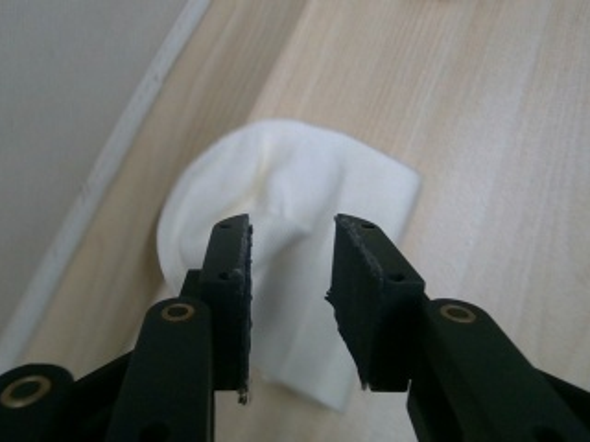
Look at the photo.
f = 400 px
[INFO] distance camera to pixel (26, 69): 0.09 metres
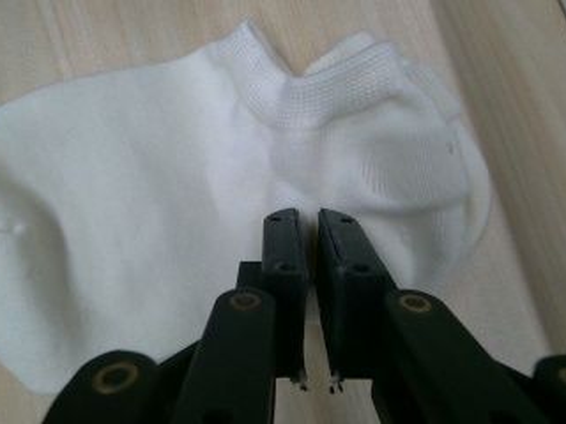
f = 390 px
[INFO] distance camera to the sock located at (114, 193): 0.10 metres
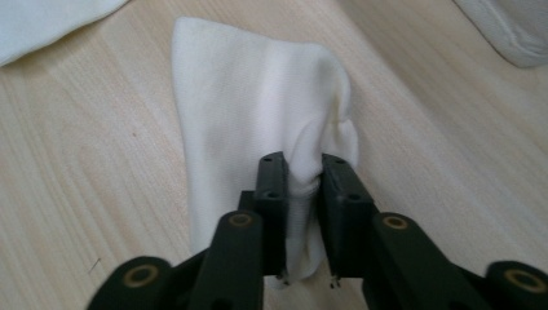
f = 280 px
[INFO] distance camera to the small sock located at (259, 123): 0.09 metres
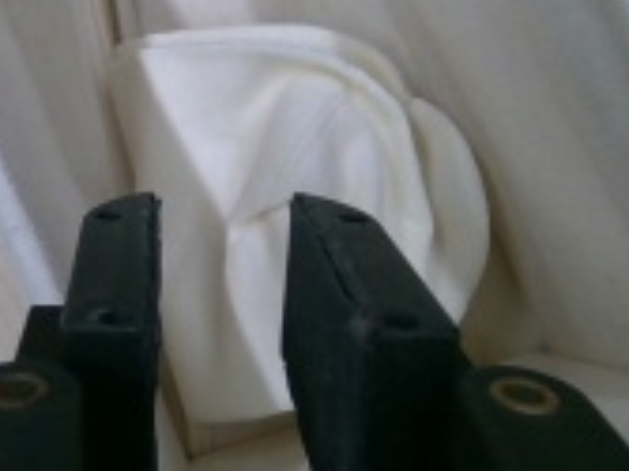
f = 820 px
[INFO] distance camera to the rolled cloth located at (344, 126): 0.18 metres
